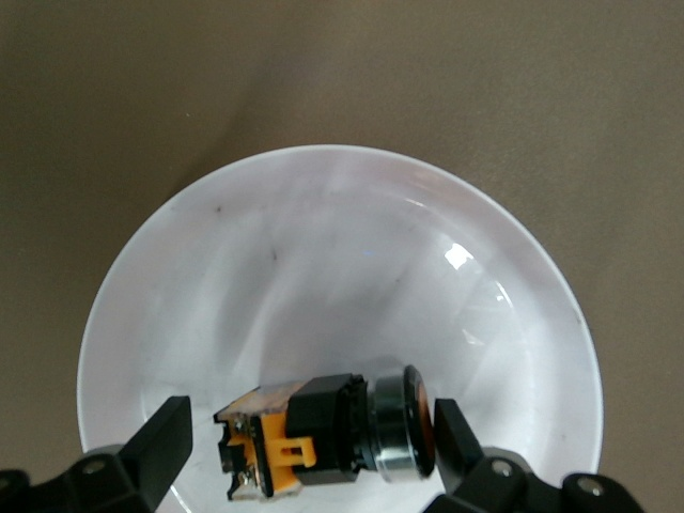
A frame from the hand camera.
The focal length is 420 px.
how far from the orange switch at pixel (x=332, y=432) are the gripper tips right now
Use cm. Leave out the unit.
Answer:
3.4
